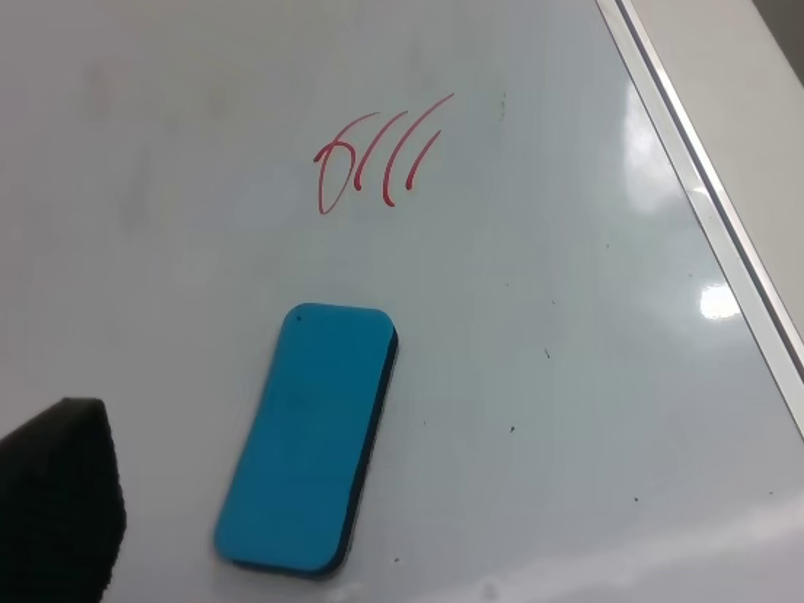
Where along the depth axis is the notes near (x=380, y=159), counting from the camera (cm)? 48.0 cm
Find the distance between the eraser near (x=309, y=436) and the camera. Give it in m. 0.375 m
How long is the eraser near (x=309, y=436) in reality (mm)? 121 mm
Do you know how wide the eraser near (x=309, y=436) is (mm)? 55 mm
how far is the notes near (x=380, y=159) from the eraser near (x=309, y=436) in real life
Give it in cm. 16.9 cm
